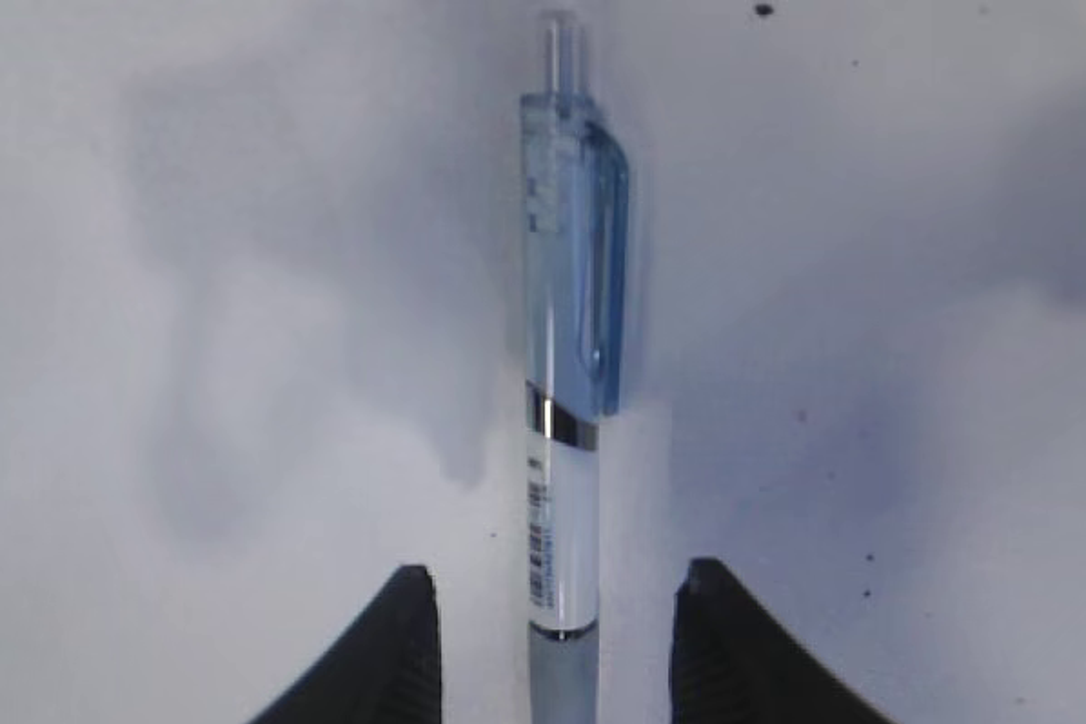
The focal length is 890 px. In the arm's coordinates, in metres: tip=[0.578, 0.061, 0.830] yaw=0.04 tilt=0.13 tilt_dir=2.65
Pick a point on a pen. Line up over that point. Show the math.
Pen: pixel (574, 164)
Spot straight below the gripper: (563, 516)
Offset right in the picture ≈ 0.001 m
Offset up in the picture ≈ 0.053 m
Picture right, in the arm's axes = (cos(yaw), sin(yaw)) = (cos(0.04), sin(0.04)) = (0.999, 0.040)
Picture up, in the arm's axes = (-sin(yaw), cos(yaw)) = (-0.040, 0.999)
Move = offset right × picture right + offset up × picture up = 0.001 × (0.999, 0.040) + 0.053 × (-0.040, 0.999) = (-0.001, 0.053) m
New position = tip + move = (0.578, 0.061) + (-0.001, 0.053) = (0.577, 0.114) m
Length of the move = √((-0.001)² + 0.053²) = 0.053 m
Already lined up (within 0.02 m)? 0.053 ≥ 0.02, so no
